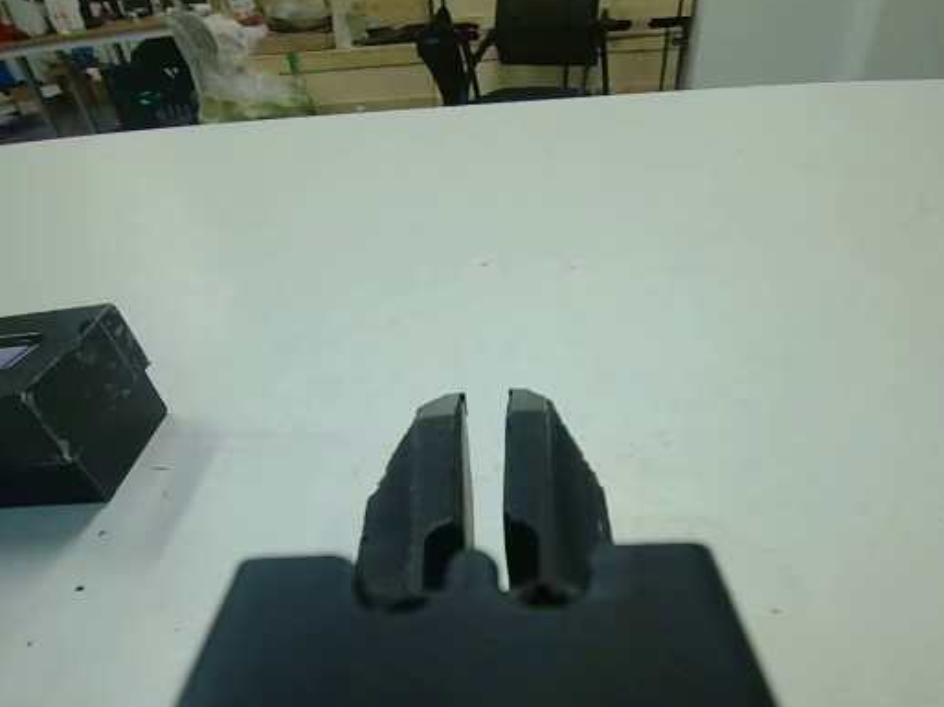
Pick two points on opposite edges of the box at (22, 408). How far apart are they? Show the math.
Actual span ≈ 6.4 cm
Edges: (22, 316), (22, 504)
Span in pixels = 504 - 316 = 188 px
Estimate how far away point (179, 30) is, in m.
2.395
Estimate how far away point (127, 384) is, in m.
0.194
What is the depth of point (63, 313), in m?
0.186
